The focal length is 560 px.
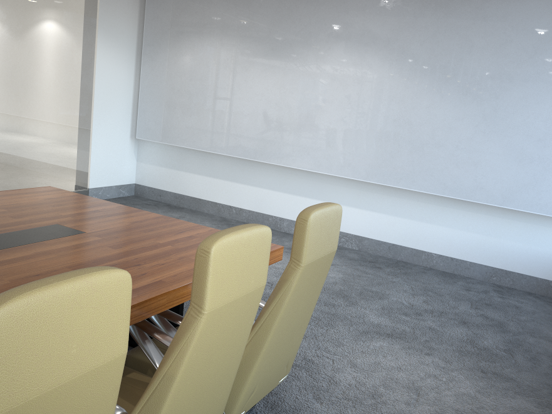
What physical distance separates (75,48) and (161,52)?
1289 mm

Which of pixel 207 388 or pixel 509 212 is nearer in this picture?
pixel 207 388

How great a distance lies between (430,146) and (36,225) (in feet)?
15.6

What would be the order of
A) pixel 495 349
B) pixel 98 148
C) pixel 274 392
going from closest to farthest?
pixel 274 392 < pixel 495 349 < pixel 98 148

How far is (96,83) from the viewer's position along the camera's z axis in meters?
8.16

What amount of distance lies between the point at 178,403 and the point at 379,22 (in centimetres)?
594

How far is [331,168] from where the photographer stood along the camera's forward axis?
7410 mm

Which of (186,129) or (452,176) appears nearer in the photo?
(452,176)

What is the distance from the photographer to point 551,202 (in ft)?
20.4

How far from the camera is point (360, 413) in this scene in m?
3.52

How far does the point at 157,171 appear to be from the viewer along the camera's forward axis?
9070 mm

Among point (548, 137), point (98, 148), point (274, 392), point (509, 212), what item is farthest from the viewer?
point (98, 148)

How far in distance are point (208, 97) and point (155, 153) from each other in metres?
1.47

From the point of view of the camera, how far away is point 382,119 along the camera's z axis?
23.0 feet

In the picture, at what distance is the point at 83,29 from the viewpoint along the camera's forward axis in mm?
7772

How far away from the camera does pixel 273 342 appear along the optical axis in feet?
8.96

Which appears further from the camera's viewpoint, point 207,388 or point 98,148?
point 98,148

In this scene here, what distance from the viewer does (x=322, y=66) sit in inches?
288

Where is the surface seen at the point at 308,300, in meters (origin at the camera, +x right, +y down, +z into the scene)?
(0.17, 0.49, 2.93)

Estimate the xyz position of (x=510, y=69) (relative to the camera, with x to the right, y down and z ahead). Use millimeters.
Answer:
(2658, -1559, 6260)

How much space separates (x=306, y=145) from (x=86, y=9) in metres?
3.57

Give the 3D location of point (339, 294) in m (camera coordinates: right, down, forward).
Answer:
(0.65, 0.90, 5.72)

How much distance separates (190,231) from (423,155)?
386cm
